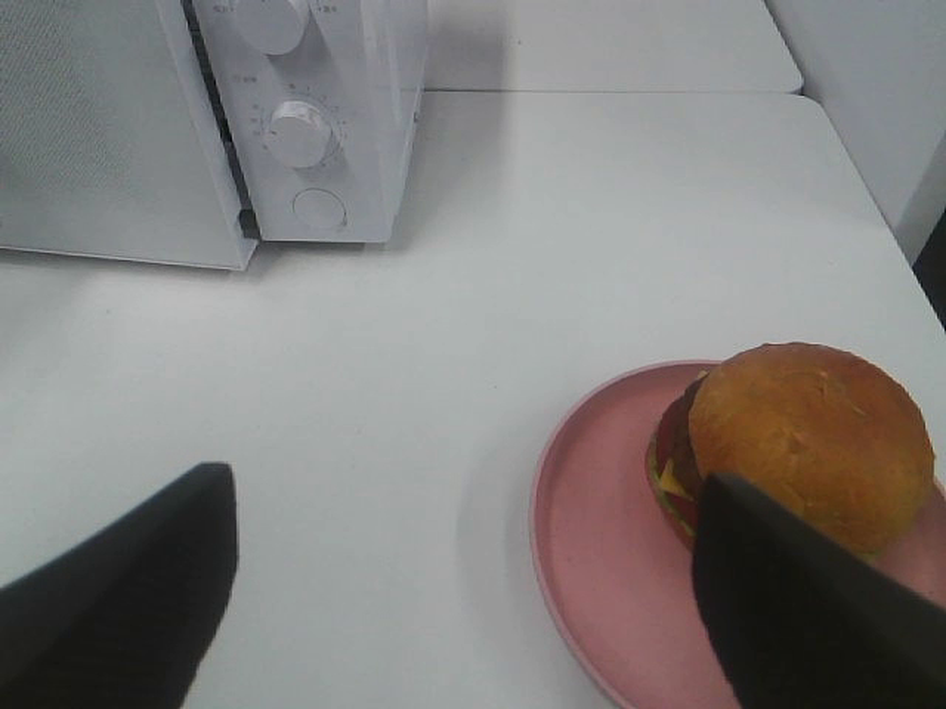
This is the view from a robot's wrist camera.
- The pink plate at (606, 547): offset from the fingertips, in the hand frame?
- 0.07 m right, 0.16 m down, 0.20 m forward
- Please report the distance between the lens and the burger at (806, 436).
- 0.30 m
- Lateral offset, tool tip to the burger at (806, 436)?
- 0.14 m right
